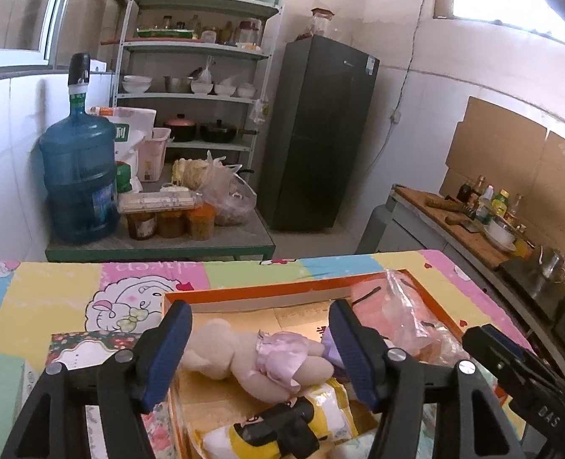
* **straight-line distance the orange-rimmed cardboard box @ (265, 293) to the floral carton @ (91, 343):** 161 millimeters.
* **front-most of the beige plush bear @ (260, 358), the yellow-and-white pack @ (265, 435):** The yellow-and-white pack.
* **further back: the orange-rimmed cardboard box @ (265, 293) or the floral carton @ (91, 343):** The orange-rimmed cardboard box.
* **pixel (290, 325) distance from viewpoint:** 239 millimeters.
* **camera depth of pixel (270, 180):** 1949 millimeters.
